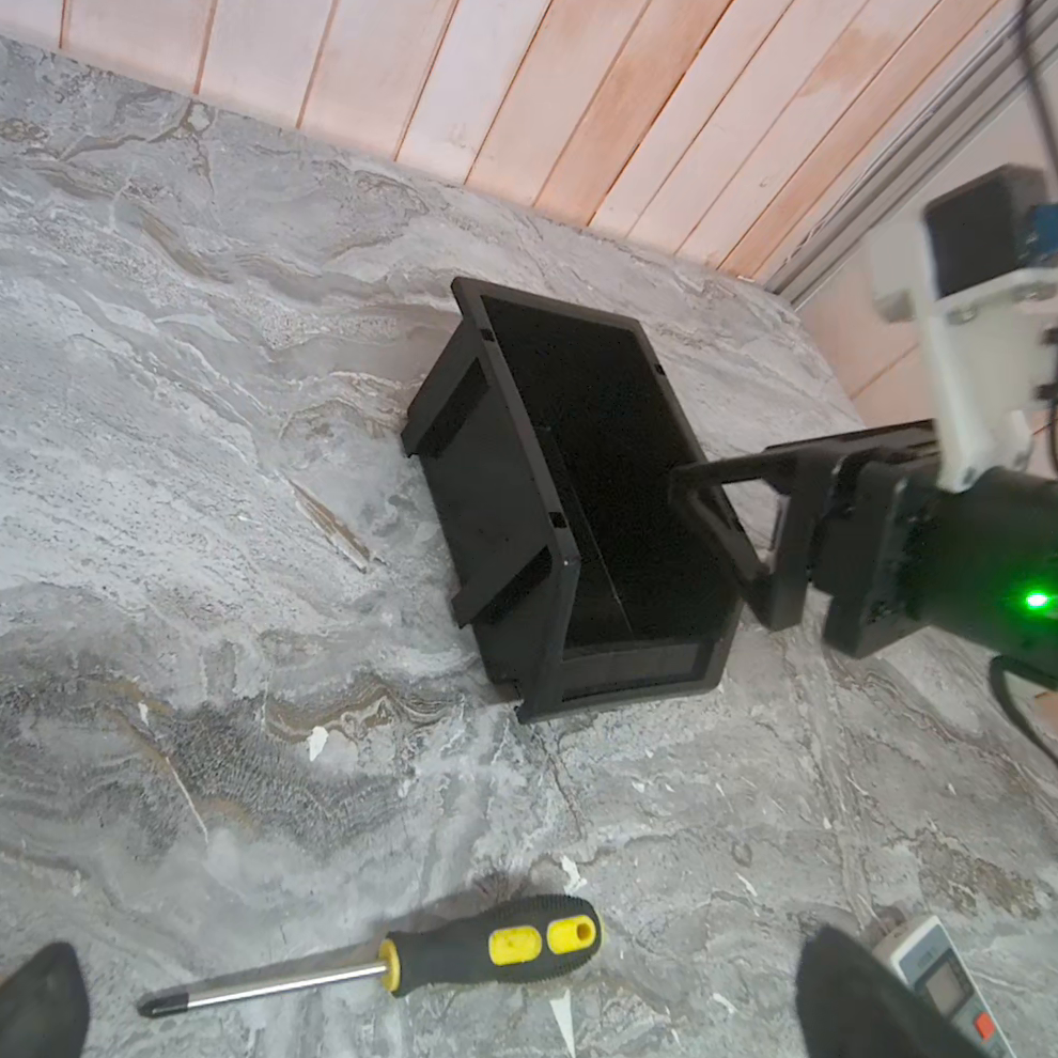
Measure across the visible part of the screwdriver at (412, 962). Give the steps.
Physical span ≈ 15.1 cm
Edges: (144, 1017), (600, 925)
Span in the image = √((600 - 144)² + (1017 - 925)²) = 465 px
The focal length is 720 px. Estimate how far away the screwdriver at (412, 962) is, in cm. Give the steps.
Depth = focal length · physical span / span in the image = 720 · 15.1 / 465 = 23.4 cm
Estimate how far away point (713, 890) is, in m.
0.32
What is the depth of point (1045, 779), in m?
0.51
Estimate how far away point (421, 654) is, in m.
0.31
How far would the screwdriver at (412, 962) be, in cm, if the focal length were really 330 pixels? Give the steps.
Depth = focal length · physical span / span in the image = 330 · 15.1 / 465 = 10.7 cm
